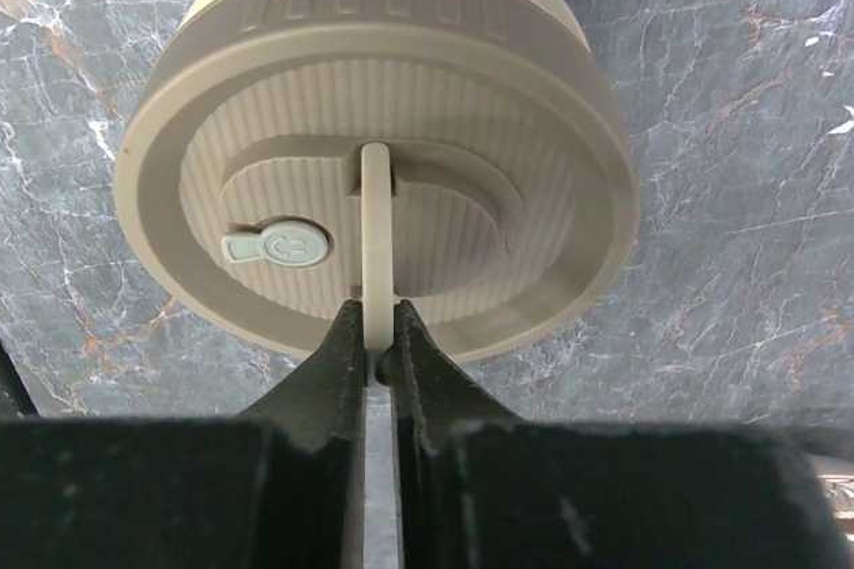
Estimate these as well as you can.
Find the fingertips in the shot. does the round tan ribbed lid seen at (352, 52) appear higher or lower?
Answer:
higher
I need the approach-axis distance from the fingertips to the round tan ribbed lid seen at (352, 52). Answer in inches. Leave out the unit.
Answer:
0.3
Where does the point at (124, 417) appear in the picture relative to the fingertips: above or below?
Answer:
below
